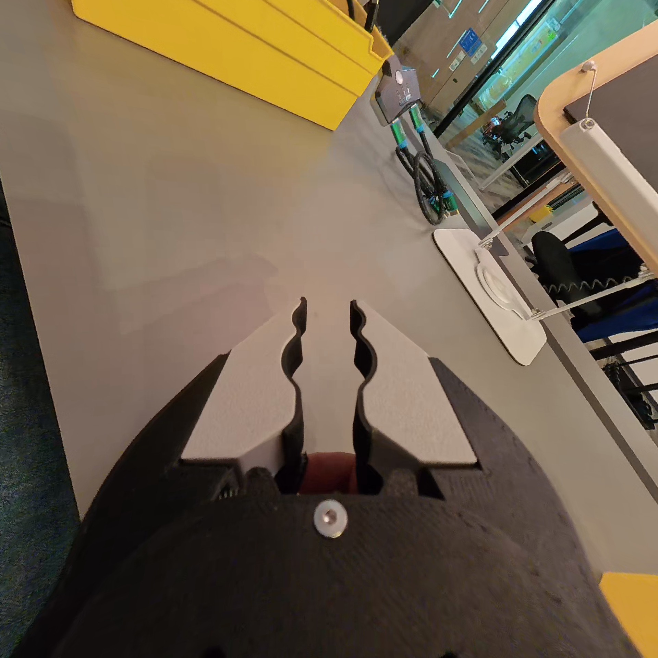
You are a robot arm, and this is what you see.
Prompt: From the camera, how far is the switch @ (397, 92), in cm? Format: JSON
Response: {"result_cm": 35.0}

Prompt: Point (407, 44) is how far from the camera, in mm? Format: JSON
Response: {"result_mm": 3212}

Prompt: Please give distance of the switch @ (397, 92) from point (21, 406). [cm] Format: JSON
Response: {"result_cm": 46.2}

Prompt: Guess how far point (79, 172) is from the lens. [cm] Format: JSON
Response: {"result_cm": 16.3}

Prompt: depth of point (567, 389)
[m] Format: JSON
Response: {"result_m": 0.409}

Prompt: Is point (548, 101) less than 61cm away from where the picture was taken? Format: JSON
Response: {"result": true}

